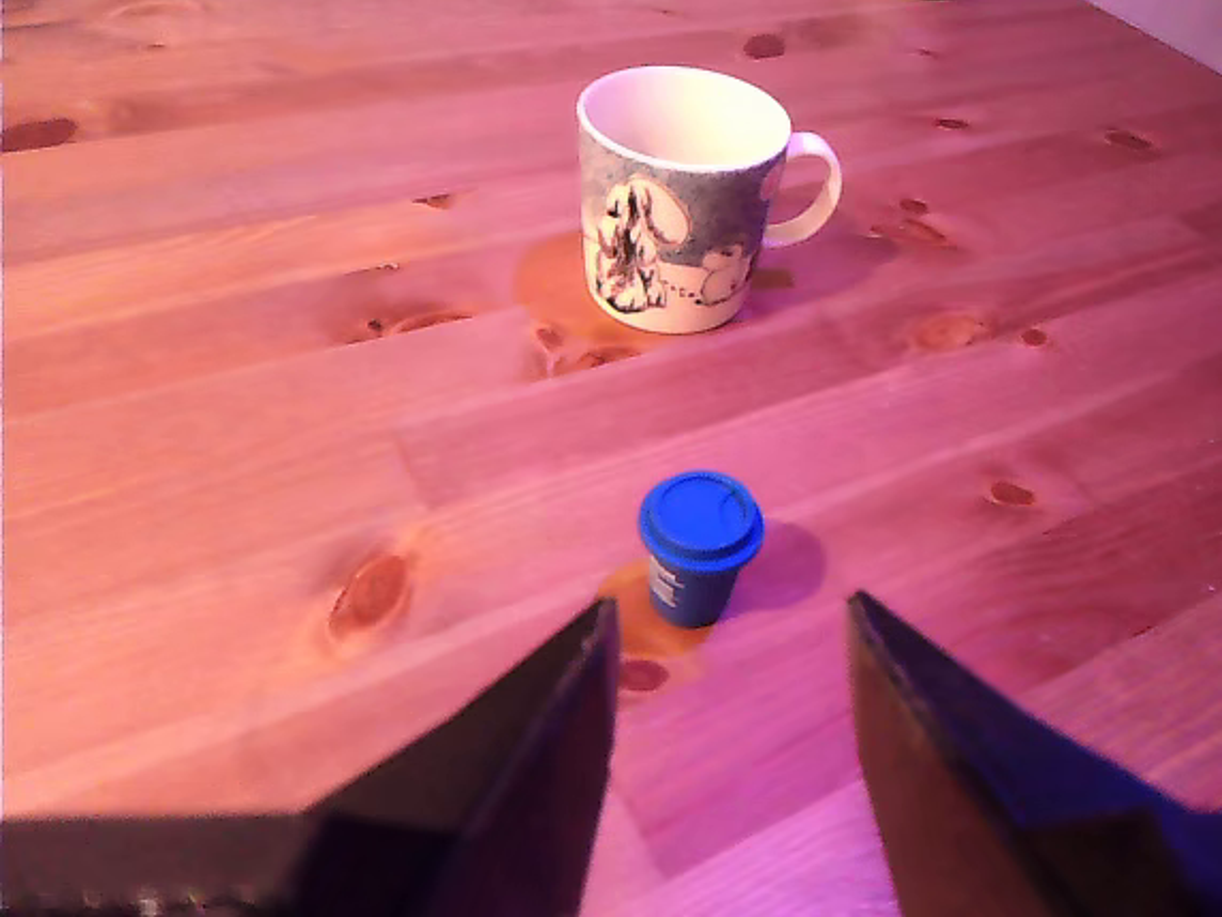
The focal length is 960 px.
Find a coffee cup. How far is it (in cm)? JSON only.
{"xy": [680, 201], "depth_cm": 35.4}
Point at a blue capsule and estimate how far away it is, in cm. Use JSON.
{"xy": [699, 548], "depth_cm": 26.8}
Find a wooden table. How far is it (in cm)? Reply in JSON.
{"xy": [259, 424], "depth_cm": 34.1}
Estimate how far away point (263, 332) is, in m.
0.375
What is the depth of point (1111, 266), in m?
0.480
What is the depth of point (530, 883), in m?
0.088
